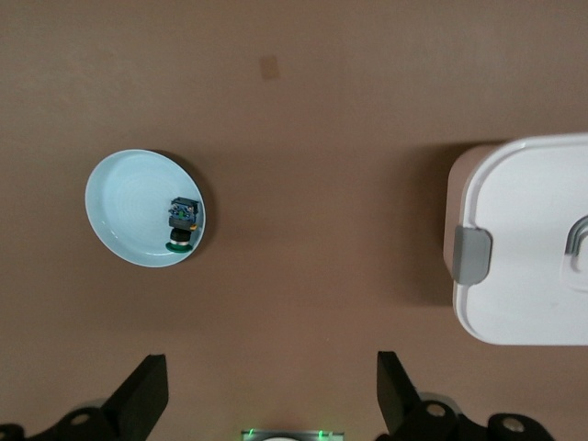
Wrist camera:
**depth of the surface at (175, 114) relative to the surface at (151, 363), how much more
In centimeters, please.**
I'd say 36.1 centimeters.

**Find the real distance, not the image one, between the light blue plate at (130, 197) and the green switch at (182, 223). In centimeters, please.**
Around 9.8 centimeters, point to point.

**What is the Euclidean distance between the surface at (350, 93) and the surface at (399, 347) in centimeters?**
I'd say 41.5 centimeters.

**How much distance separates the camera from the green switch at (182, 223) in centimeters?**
About 52.2 centimeters.

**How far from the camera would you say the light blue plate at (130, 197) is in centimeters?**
The depth is 54.2 centimeters.

